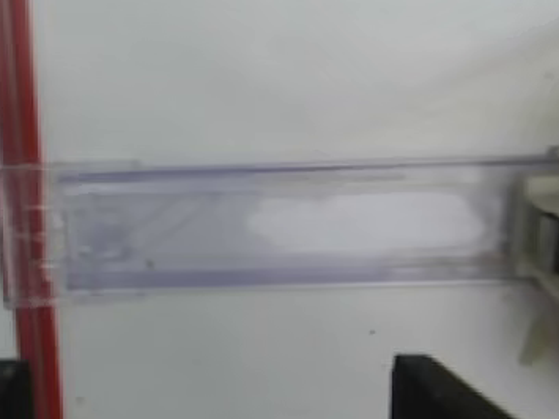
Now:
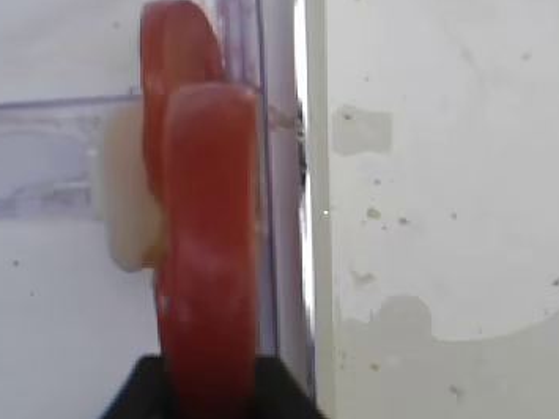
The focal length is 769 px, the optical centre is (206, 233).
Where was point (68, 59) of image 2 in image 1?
[484, 114]
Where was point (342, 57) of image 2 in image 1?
out of view
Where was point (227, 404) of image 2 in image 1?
moved
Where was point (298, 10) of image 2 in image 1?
out of view
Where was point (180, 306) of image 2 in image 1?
moved
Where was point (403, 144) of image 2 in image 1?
out of view
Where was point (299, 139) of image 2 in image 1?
out of view
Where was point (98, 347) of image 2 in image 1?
out of view
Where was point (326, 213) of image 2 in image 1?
out of view
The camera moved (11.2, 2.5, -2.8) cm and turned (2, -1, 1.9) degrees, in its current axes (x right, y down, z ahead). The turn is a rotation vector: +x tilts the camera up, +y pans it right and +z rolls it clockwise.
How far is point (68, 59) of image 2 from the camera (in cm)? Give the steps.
Match in image 1: (484, 114)
Lens distortion: small
Without the rotation = (484, 114) rotated by (-2, 1, -1.9) degrees = (494, 131)
Shift in x = 494 − 68 = 426 px
Pixels from centre = 494 − 206 = 288 px
Depth = (focal length × move right − pixels from centre × move ahead) / shift = (769 × 11.2 − 288 × (-2.8)) / 426 = (8612.8 − (-806.4)) / 426 = 9419.2 / 426 = 22.1 cm
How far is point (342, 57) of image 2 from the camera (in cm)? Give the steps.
Match in image 1: out of view, so can't triangulate
Estimated depth ≈ 21.7 cm
